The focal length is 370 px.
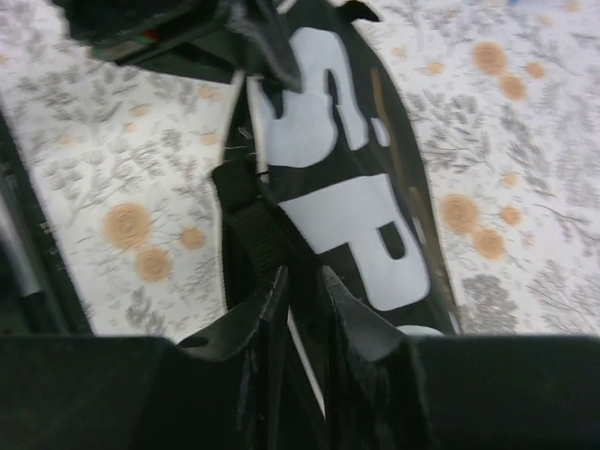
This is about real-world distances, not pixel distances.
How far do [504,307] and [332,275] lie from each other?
279 millimetres

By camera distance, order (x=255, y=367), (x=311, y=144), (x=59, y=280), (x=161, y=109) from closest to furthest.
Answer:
1. (x=255, y=367)
2. (x=311, y=144)
3. (x=59, y=280)
4. (x=161, y=109)

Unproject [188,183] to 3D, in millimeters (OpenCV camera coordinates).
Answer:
(-102, -40, 324)

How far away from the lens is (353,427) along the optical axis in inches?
2.84

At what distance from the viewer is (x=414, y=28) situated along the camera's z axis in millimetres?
389

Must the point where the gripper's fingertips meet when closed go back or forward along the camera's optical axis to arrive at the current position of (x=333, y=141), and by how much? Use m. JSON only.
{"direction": "forward", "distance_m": 0.040}

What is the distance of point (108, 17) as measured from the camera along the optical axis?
11.7cm

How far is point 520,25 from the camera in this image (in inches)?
16.09

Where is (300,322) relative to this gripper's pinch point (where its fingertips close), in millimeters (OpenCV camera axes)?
(0, 21, 9)

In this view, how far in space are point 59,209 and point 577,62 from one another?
1.810 ft

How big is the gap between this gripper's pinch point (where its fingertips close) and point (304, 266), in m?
0.005

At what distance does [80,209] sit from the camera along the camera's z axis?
308 millimetres

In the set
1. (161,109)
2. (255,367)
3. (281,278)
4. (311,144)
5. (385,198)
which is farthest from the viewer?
(161,109)

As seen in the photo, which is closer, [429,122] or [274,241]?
[274,241]

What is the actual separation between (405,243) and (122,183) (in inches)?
9.76

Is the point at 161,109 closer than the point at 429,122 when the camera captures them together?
Yes

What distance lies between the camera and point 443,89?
378 mm

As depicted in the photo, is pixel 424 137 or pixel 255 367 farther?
pixel 424 137

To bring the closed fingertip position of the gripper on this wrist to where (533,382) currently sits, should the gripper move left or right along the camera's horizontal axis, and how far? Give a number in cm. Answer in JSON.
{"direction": "right", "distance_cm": 2.1}

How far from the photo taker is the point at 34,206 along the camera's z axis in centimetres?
30.4

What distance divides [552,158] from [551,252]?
10.0 centimetres

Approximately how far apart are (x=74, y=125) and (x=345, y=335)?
339 mm

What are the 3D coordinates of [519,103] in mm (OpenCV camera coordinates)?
(231, -134, 388)

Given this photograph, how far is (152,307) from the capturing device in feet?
0.99

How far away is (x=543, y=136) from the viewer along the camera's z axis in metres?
0.38

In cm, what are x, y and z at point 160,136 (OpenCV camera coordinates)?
(-12.9, -8.3, 32.9)

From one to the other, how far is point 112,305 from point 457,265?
304mm
